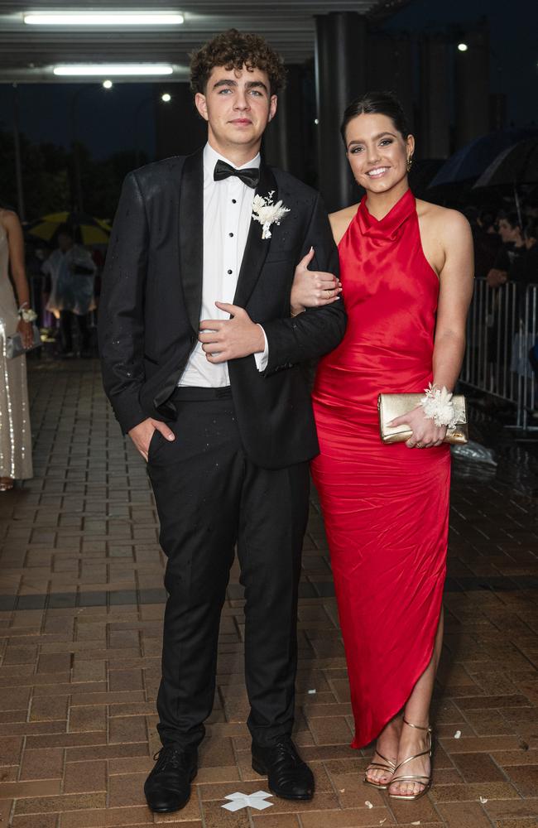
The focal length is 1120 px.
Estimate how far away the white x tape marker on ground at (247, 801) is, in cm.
364.3
